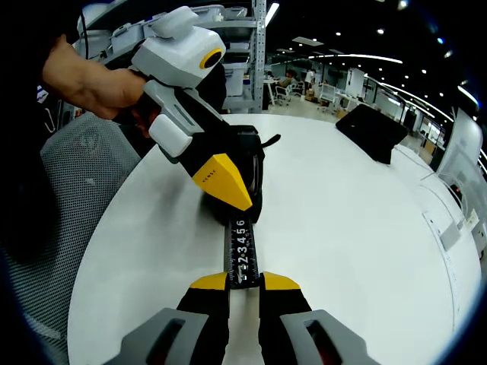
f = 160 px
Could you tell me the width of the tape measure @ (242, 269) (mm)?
22mm.

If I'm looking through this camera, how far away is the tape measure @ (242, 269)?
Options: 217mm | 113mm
113mm

